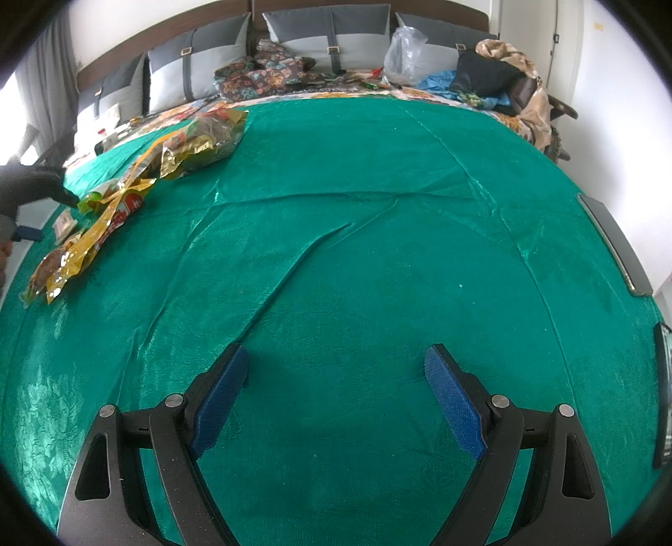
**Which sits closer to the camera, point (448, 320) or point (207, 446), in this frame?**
Point (207, 446), by the look of it.

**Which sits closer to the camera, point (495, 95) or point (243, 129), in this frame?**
Point (243, 129) is closest.

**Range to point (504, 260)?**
Looks like 149 millimeters.

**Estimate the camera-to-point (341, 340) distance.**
Estimated at 123 millimeters.

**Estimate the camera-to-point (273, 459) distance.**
Point (273, 459) sits about 89 millimeters away.

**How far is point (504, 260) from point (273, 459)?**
Straight line: 180 millimeters.

